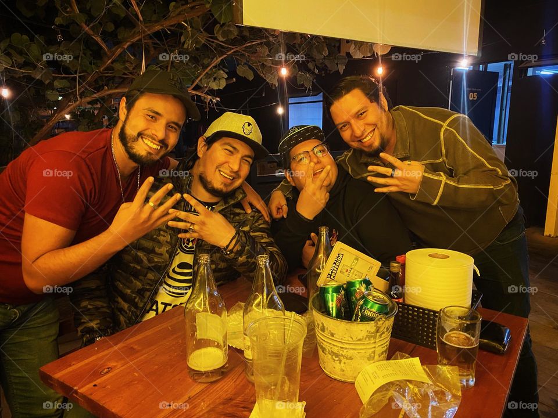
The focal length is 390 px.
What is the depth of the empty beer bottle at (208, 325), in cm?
111.9
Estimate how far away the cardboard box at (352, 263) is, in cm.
124.8
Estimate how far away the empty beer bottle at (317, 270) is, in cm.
145.8
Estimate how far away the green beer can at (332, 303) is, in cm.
102.6
